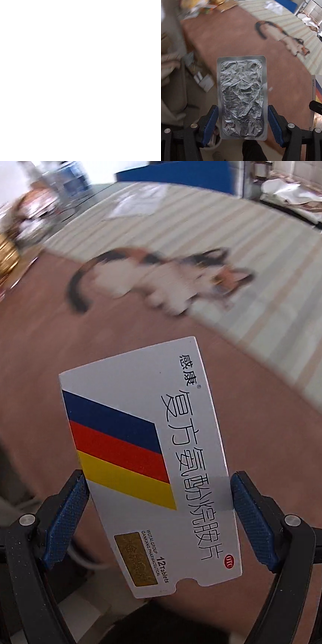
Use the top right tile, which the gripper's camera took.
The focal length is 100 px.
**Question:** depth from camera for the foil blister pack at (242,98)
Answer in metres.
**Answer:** 0.122

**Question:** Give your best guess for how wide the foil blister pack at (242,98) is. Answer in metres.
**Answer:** 0.066

